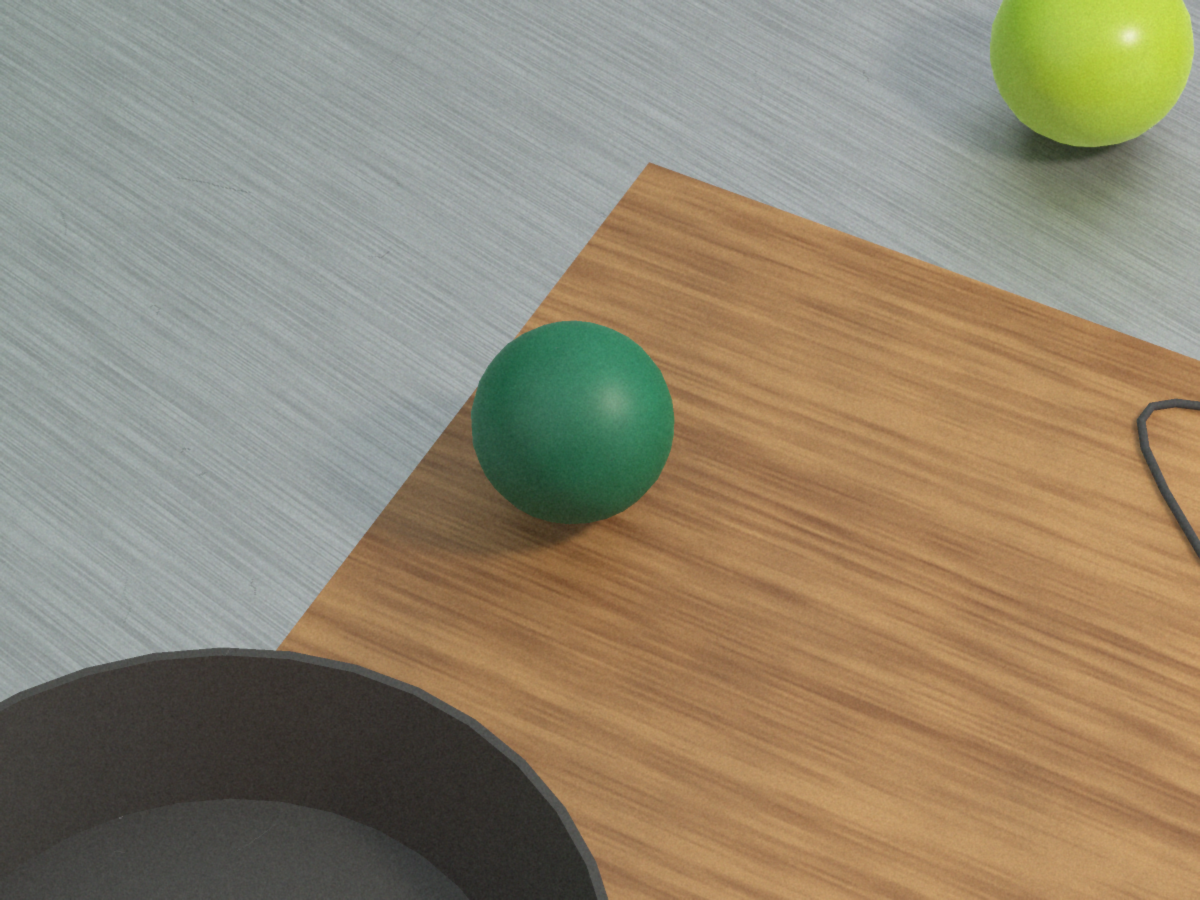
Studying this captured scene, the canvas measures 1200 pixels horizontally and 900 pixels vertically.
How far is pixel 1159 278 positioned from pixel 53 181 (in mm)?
405

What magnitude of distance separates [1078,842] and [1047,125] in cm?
29.7

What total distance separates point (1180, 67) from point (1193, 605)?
21.8cm

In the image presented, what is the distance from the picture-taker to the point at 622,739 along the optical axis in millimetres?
951

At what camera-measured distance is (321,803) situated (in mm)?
929

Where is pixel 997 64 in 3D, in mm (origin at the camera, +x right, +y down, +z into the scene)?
(145, -140, 1106)

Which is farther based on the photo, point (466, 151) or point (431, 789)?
point (466, 151)

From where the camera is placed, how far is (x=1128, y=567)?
995 mm

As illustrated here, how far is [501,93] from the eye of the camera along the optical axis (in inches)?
45.33

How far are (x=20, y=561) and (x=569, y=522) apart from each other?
0.599ft

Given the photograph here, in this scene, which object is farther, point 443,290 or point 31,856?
point 443,290

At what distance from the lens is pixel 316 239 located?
3.611 ft

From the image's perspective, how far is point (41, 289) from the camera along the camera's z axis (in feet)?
3.561

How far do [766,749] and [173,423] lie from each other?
0.795 ft

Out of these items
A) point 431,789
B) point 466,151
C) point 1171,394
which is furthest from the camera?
point 466,151

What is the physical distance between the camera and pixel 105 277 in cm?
108.9

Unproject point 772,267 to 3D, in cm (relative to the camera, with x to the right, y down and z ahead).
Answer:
(6.2, -6.5, 108.8)

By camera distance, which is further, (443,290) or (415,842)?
(443,290)

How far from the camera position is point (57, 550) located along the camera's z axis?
1005mm

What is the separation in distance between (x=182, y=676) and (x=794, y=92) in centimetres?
36.7

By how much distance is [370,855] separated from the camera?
3.015 ft

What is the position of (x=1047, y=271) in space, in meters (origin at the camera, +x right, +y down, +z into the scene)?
(0.160, -0.064, 1.085)

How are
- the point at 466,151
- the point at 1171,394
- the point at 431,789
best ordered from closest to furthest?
the point at 431,789 < the point at 1171,394 < the point at 466,151
